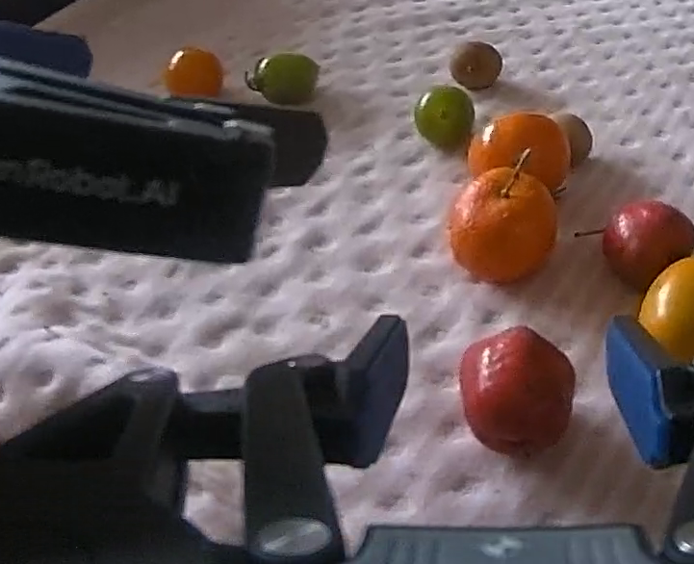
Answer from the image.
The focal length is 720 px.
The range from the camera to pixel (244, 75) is 38.0 centimetres.
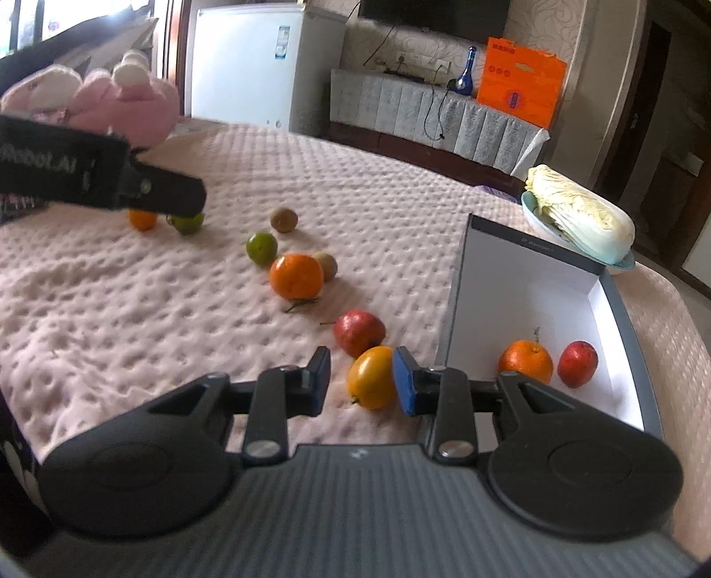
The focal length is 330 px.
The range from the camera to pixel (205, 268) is 25.1 centimetres.
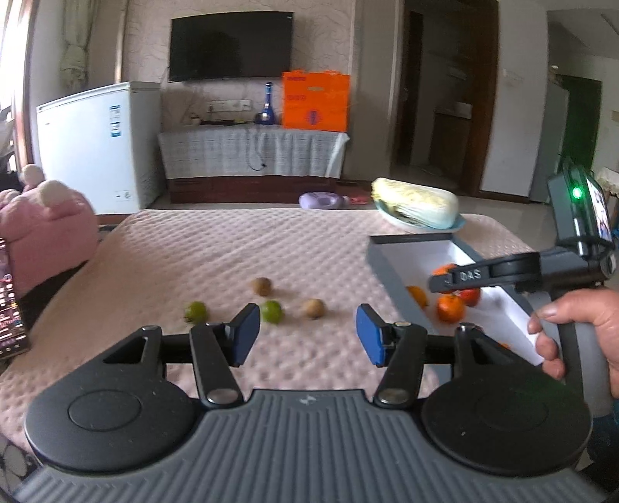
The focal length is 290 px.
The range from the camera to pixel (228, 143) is 169.2 centimetres.
